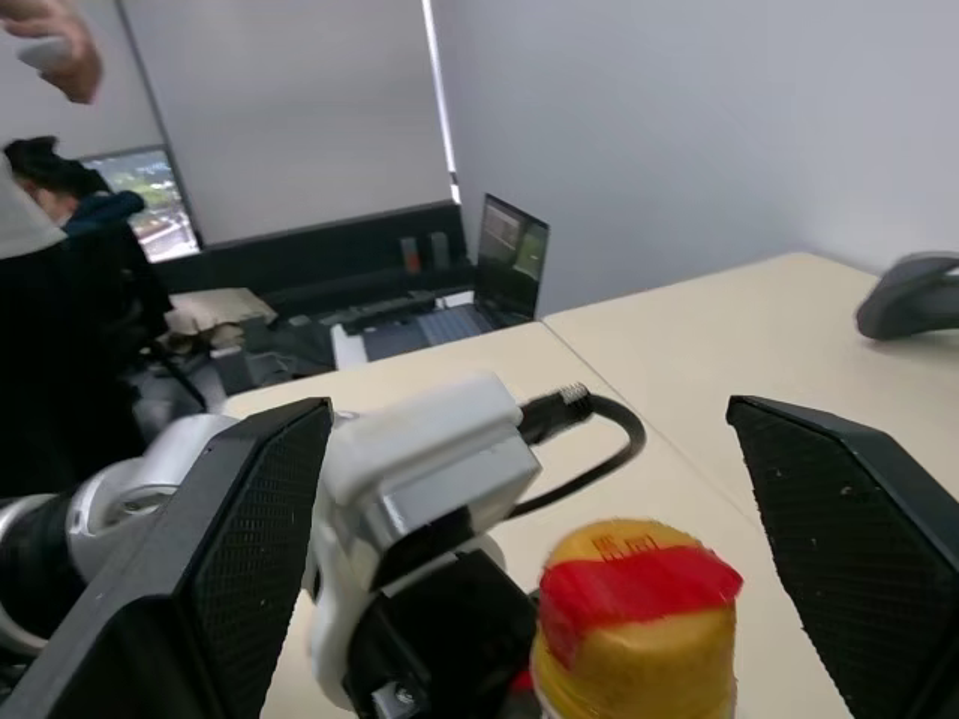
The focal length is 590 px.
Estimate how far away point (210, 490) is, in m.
0.07
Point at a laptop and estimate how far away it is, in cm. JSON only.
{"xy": [514, 238], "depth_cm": 95.2}
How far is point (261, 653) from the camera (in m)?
0.07
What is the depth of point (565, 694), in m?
0.10
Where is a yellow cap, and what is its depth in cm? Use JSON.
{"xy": [664, 667], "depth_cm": 8.9}
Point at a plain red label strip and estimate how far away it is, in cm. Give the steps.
Pixel: (651, 584)
Edges: (541, 624), (714, 556)
Size in pixels = sqrt((714 - 541)**2 + (624 - 556)**2) = 186 px
Real size ~ 3.3 cm
Distance = focal length * real size / size in pixels = 590 * 3.3 / 186 = 10.5 cm
